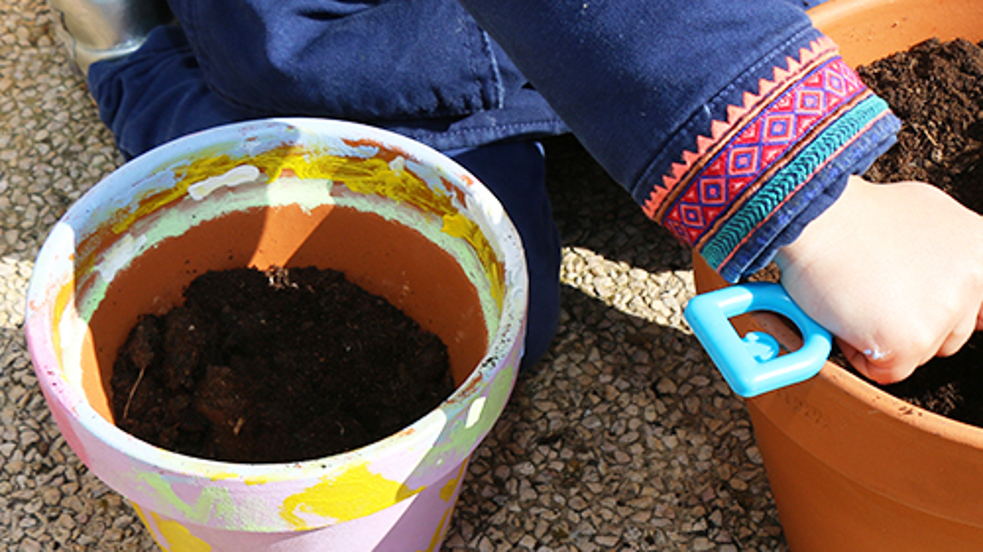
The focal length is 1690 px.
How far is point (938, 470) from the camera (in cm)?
55.7
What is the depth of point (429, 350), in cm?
69.3
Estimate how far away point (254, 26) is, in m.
0.72
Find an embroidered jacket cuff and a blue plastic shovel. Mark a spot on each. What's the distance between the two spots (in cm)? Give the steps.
Embroidered jacket cuff: pixel (773, 160), depth ≈ 52.8 cm
Blue plastic shovel: pixel (816, 342), depth ≈ 54.7 cm
Offset in the image plane ≈ 6.0 cm
Depth offset = 54.7 - 52.8 = 1.9 cm
Total distance = sqrt(offset in the image plane^2 + depth offset^2) = sqrt(6.0^2 + 1.9^2) = 6.3 cm
